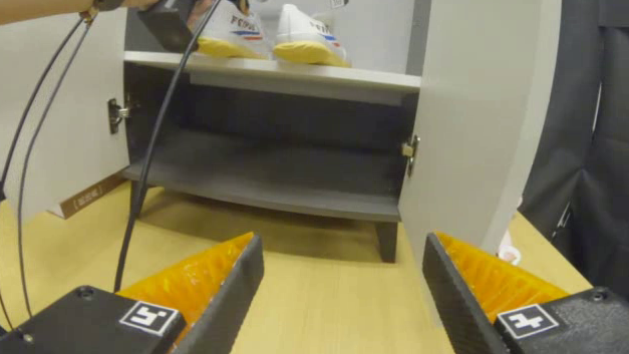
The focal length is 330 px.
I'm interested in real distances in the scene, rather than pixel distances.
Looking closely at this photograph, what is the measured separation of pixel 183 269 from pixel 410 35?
64.1 centimetres

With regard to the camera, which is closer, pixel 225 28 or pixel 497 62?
pixel 497 62

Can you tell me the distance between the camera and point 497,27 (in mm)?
168

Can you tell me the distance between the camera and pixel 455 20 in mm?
245

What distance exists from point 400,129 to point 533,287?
58.6cm

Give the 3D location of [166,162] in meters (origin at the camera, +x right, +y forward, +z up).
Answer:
(-0.254, 0.509, 0.017)

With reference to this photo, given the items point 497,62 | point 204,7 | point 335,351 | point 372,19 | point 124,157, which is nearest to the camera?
point 497,62

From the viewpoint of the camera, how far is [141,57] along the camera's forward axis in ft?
1.341

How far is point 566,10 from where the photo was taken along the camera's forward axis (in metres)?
0.651

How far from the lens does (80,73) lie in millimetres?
327

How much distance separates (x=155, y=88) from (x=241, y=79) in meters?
0.188

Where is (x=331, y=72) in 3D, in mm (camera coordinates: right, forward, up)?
(20, 379, 146)

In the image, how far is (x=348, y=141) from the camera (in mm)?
672

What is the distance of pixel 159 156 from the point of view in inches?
20.70

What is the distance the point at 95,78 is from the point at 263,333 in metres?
0.438

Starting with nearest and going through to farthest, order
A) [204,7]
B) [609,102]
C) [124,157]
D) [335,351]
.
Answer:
1. [204,7]
2. [335,351]
3. [124,157]
4. [609,102]

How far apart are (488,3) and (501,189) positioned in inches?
6.02

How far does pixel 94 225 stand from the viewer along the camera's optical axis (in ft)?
1.589

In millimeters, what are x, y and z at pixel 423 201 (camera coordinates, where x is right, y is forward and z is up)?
(114, 326, -32)

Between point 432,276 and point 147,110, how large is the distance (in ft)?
1.809

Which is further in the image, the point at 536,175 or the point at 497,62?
the point at 536,175

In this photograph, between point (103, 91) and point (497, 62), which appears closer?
point (497, 62)

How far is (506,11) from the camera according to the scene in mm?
152
